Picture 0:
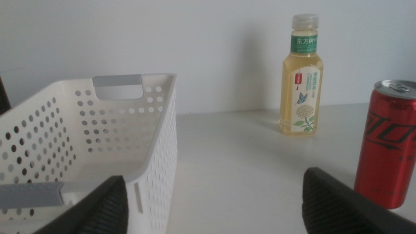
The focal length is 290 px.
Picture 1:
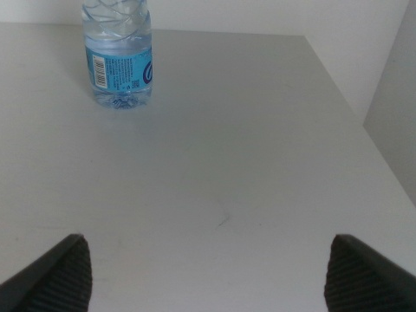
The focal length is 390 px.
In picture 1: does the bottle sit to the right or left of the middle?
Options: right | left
left
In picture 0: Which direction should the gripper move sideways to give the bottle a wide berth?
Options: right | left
left
